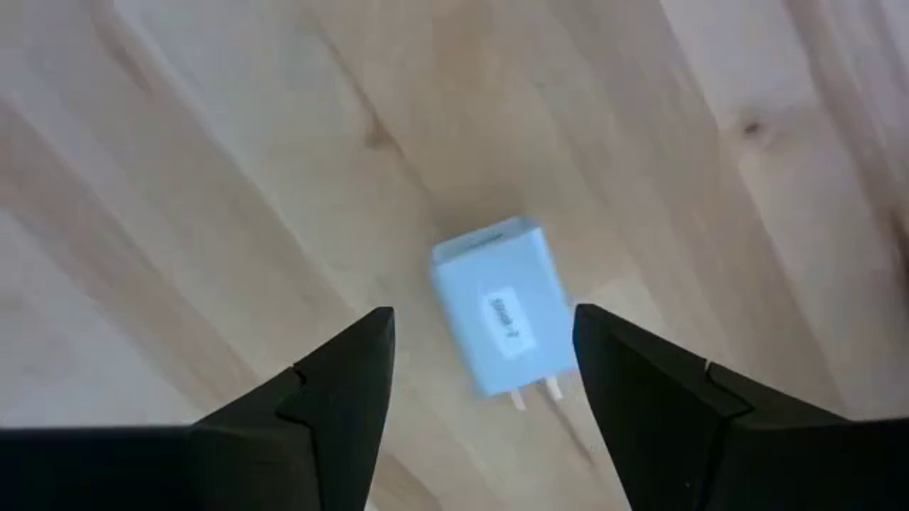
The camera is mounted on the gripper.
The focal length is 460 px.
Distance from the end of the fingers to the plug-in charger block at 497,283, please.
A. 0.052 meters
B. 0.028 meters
B. 0.028 meters
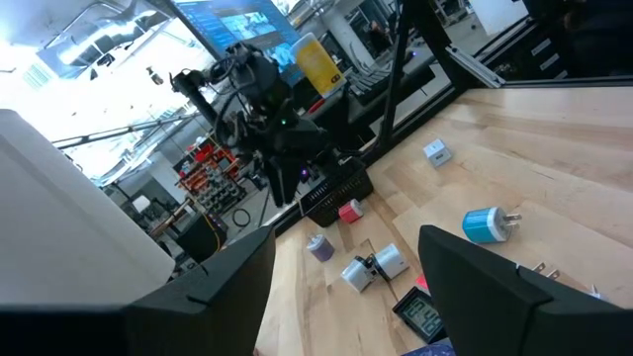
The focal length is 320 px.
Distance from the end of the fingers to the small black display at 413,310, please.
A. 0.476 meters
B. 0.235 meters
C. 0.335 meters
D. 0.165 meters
B. 0.235 meters
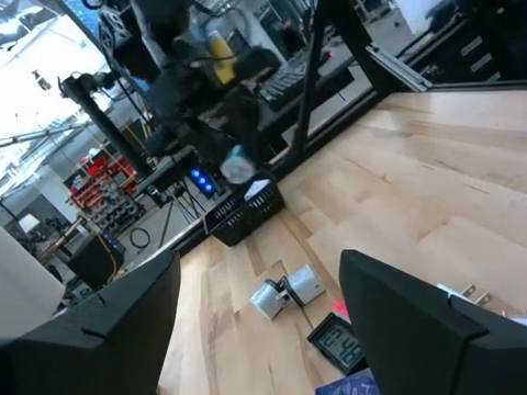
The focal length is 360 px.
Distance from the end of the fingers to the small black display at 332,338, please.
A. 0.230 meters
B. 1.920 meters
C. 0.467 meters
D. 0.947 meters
A. 0.230 meters
